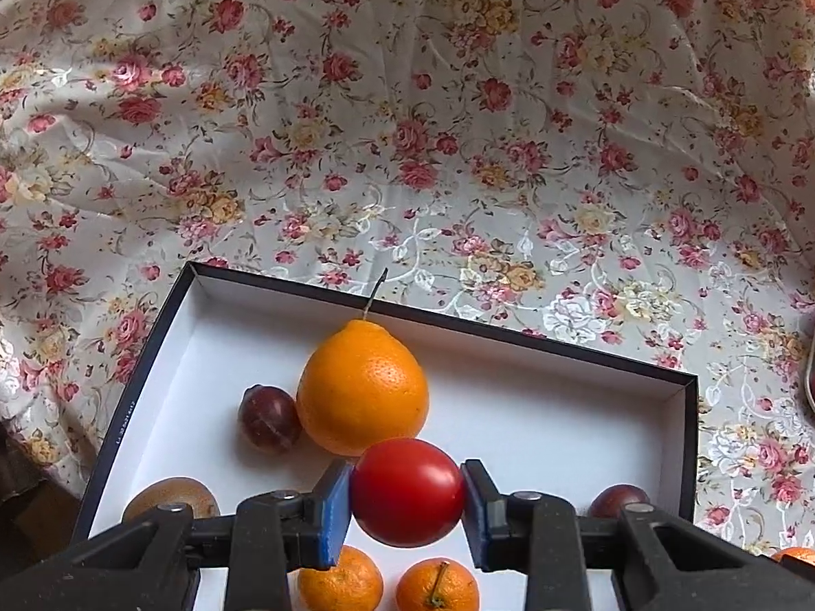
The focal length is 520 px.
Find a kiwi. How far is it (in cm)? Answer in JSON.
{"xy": [178, 489], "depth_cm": 23.5}
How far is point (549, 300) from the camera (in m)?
0.34
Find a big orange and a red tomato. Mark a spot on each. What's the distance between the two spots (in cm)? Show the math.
Big orange: pixel (361, 392), depth ≈ 23.5 cm
Red tomato: pixel (407, 492), depth ≈ 13.0 cm
Offset in the image plane ≈ 2.8 cm
Depth offset = 23.5 − 13.0 = 10.5 cm
Total distance = √(offset in the image plane² + depth offset²) = √(2.8² + 10.5²) = 10.9 cm
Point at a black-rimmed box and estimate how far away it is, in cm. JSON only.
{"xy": [556, 418], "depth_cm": 29.4}
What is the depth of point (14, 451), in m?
0.61
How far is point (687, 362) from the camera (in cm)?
32.1
